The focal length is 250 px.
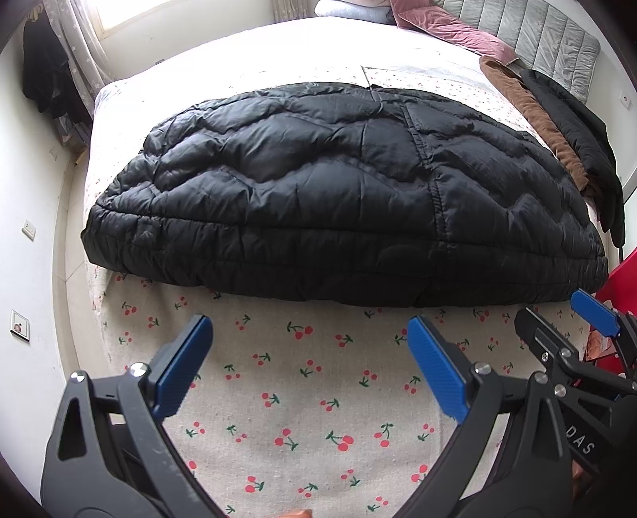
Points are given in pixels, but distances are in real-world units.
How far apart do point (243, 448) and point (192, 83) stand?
77.4cm

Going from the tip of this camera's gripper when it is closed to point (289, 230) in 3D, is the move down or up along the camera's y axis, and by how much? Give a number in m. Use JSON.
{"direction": "up", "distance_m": 0.049}

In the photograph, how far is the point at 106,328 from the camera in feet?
0.546

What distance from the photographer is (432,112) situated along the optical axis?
0.200 m

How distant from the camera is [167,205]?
158 millimetres

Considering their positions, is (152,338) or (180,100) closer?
(152,338)

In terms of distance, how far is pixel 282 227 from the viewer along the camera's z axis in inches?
5.83

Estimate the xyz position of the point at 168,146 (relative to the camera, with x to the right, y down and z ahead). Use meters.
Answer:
(-0.151, -0.114, 0.213)

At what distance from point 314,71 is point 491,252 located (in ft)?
1.759

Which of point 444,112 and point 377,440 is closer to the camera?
point 377,440

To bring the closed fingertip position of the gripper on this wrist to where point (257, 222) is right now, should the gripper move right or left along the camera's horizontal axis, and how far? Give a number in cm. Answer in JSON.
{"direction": "left", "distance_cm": 3.2}

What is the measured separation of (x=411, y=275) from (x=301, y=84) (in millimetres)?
249

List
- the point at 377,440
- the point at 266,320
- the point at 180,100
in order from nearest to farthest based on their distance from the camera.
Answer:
the point at 377,440, the point at 266,320, the point at 180,100

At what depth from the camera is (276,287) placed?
6.27 inches

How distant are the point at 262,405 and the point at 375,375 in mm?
82

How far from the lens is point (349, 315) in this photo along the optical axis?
0.182 meters

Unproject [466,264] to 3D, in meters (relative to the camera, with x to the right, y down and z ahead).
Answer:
(0.105, 0.008, 0.140)

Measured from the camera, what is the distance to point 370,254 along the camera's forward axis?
5.66 inches

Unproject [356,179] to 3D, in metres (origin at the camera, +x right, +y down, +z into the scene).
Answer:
(0.030, -0.047, 0.149)

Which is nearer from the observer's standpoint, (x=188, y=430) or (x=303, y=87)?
(x=188, y=430)

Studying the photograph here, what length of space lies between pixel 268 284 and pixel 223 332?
0.059 m

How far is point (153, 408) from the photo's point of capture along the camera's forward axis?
0.173 ft

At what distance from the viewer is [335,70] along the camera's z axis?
0.452 m

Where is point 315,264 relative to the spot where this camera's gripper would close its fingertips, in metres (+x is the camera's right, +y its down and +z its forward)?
(0.004, -0.028, 0.018)

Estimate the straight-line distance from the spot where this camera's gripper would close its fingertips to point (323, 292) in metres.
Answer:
0.030

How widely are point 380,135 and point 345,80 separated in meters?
0.367

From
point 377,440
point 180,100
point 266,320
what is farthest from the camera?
point 180,100
